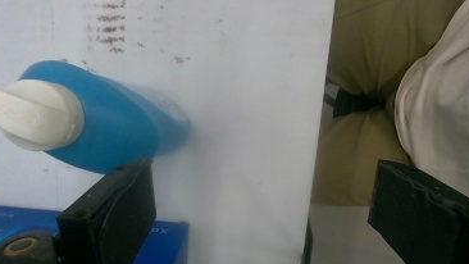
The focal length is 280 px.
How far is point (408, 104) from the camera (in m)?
0.401
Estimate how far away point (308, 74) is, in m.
0.311
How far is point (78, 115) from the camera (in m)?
0.132
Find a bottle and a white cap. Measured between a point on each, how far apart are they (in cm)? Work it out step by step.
Bottle: at (65, 112), depth: about 12.6 cm
White cap: at (33, 109), depth: about 11.9 cm
Gap in the image plane: about 1.0 cm
Depth gap = 12.6 - 11.9 = 0.7 cm
Straight-line distance = sqrt(gap in the image plane^2 + depth gap^2) = sqrt(1.0^2 + 0.7^2) = 1.2 cm
